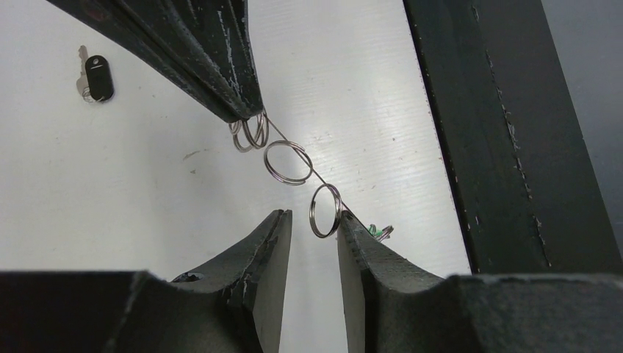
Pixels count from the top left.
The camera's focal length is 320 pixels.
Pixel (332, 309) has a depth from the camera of 11 inches.
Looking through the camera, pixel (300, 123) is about 12 inches away.
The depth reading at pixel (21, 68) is 12 inches.
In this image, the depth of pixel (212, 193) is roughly 12 inches.
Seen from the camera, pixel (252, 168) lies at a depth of 12 inches.
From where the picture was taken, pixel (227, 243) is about 12 inches away.
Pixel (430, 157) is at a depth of 12 inches.
